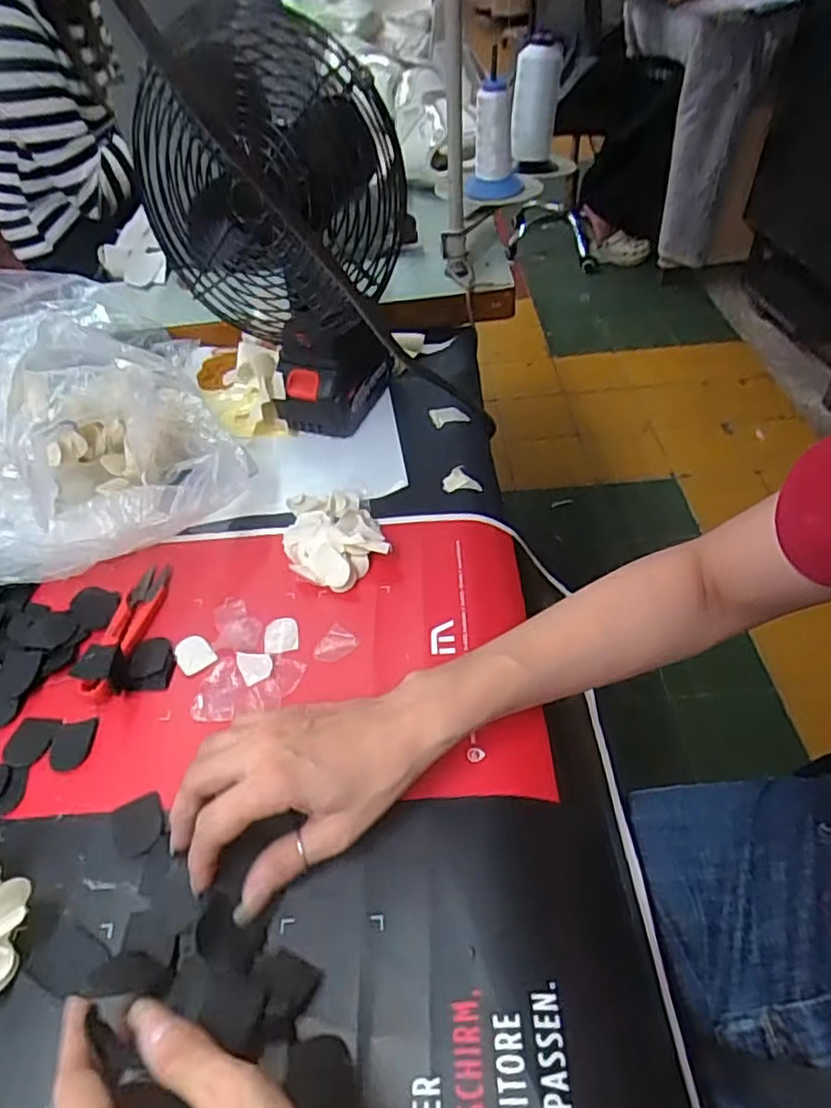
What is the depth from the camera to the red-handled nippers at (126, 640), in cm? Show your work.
Opposite edges: (155, 567), (92, 699)
True span across the view ≈ 10.5 cm
Apparent span = sqrt((155 - 92)^2 + (699 - 567)^2) = 146 px
Focal length ≈ 650 px
Distance from the camera = focal length * true span / apparent span = 650 * 10.5 / 146 = 46.7 cm
